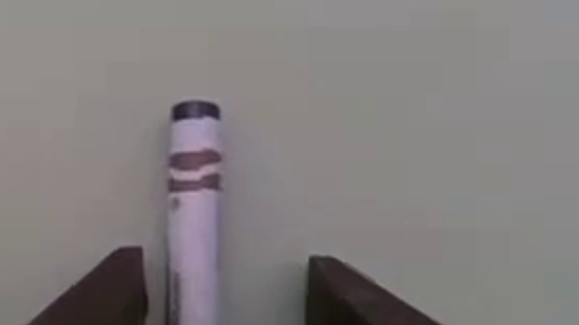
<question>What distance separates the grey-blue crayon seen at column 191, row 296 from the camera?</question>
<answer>0.099 meters.</answer>
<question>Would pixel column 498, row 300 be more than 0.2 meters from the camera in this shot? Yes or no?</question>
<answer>No.</answer>
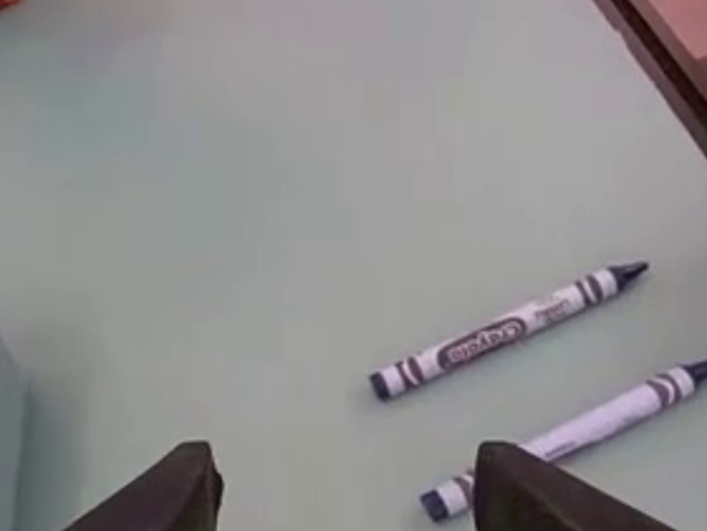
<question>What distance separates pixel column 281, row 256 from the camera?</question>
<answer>0.301 meters.</answer>
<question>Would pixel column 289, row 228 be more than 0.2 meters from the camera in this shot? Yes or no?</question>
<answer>Yes.</answer>
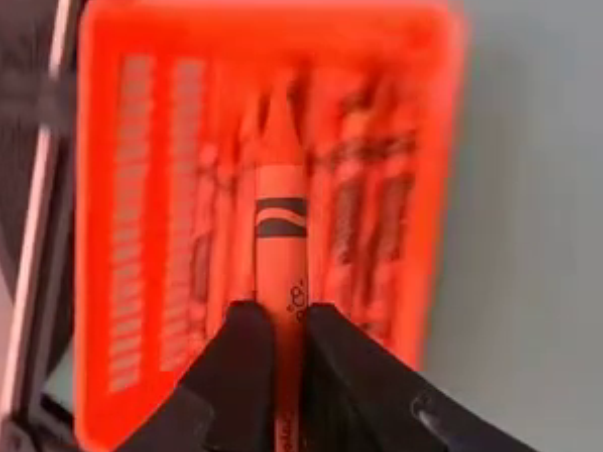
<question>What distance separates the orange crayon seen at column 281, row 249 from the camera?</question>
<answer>0.096 meters.</answer>
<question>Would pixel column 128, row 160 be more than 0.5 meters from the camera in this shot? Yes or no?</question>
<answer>No.</answer>
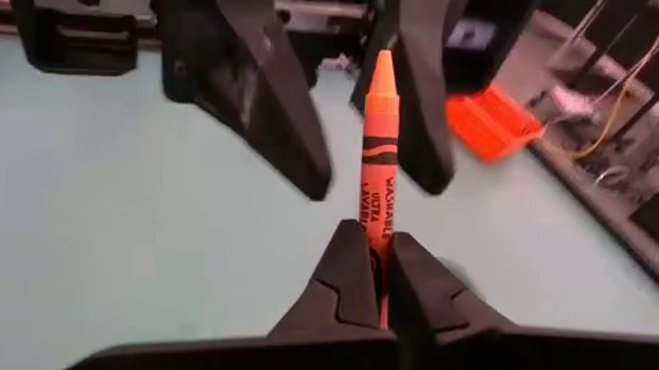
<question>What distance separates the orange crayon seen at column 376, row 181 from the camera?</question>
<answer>0.102 meters.</answer>
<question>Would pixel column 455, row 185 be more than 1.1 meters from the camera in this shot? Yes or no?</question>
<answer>No.</answer>
